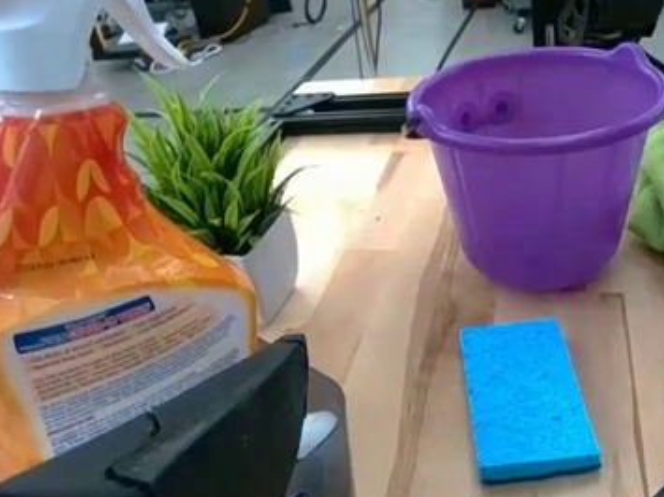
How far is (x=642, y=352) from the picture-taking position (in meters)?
0.34

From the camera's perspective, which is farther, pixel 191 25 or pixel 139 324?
pixel 191 25

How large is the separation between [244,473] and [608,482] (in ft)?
0.86

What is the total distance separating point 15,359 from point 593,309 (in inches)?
12.67

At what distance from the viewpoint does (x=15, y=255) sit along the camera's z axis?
220 mm

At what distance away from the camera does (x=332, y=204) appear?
1.885 feet

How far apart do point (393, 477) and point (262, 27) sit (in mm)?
4817

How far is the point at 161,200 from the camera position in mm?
387

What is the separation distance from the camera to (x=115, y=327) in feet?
0.77

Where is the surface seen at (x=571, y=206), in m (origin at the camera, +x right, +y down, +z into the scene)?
(0.143, -0.025, 0.345)

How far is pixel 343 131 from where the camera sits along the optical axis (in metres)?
0.71

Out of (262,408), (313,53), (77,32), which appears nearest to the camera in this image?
(262,408)

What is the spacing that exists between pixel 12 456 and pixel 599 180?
0.31 m

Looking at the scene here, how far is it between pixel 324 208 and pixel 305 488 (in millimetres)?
348

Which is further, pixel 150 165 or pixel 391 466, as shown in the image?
pixel 150 165

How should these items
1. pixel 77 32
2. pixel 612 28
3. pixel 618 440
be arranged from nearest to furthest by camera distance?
pixel 77 32, pixel 618 440, pixel 612 28

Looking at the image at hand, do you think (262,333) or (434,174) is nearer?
(262,333)

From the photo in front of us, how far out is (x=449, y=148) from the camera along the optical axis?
0.35 meters

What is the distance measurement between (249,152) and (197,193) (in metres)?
0.04

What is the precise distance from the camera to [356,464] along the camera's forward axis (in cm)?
33.0

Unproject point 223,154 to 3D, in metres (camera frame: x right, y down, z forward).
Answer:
(-0.063, -0.057, 0.384)

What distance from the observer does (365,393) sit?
0.37 m

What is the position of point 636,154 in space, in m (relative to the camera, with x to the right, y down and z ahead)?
(0.182, -0.057, 0.338)
